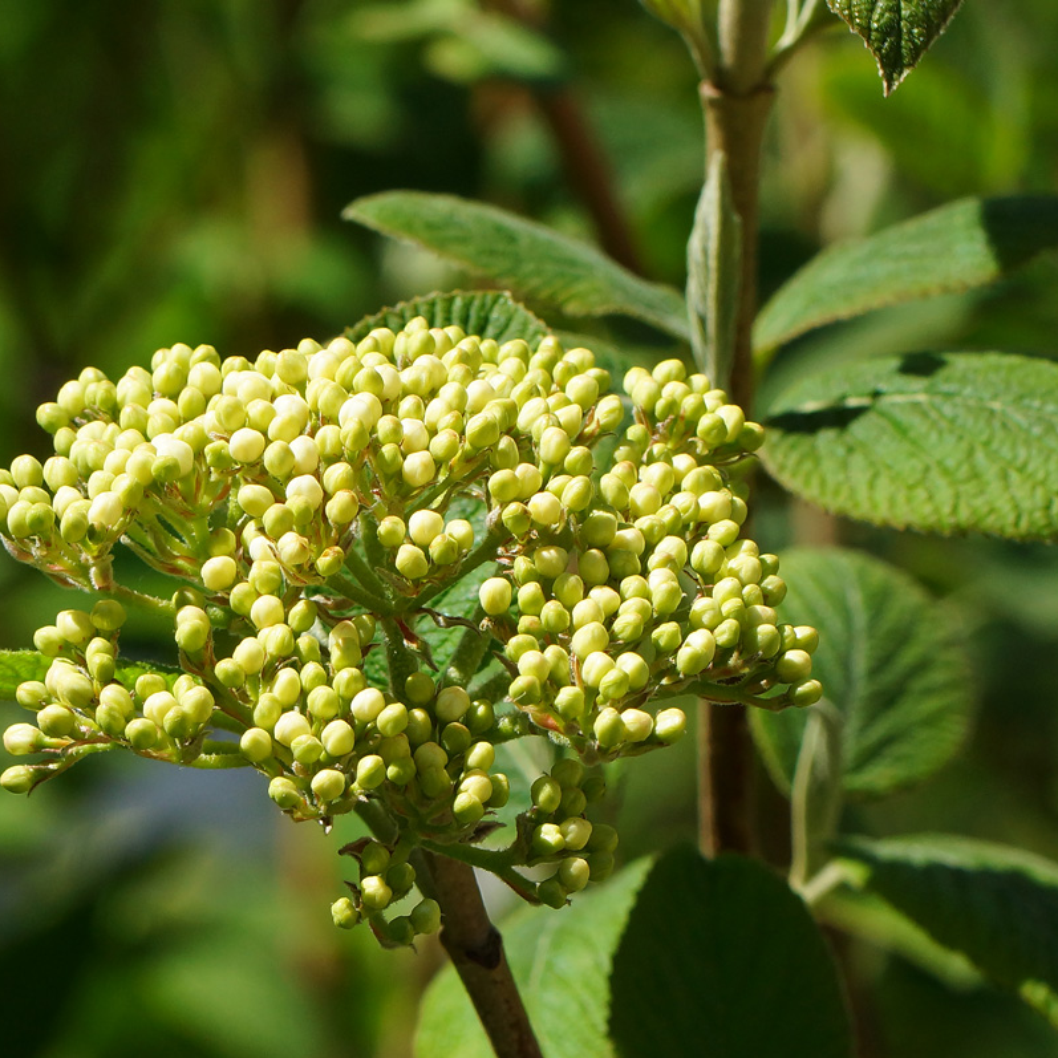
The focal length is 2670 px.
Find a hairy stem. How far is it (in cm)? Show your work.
Position in the image: (742, 166)
Opposite edges: (729, 847), (742, 0)
Size in the image = √((742 - 729)² + (847 - 0)²) = 847 px
True size ≈ 7.4 cm
Distance from the camera = focal length × true size / size in the image = 2670 × 7.4 / 847 = 23.3 cm
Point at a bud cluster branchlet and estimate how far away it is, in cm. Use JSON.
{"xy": [402, 588], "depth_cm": 20.0}
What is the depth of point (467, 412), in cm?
20.4
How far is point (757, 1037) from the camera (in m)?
0.23
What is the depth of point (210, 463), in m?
0.20
